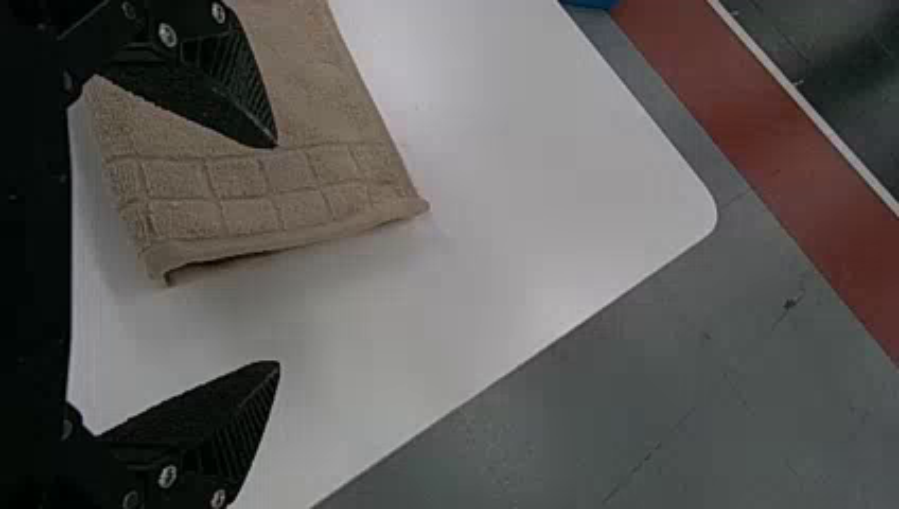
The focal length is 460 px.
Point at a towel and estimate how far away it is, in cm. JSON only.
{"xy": [219, 200], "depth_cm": 24.1}
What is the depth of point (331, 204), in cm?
27.4
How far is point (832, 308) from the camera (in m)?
1.72
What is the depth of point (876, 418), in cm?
154.8
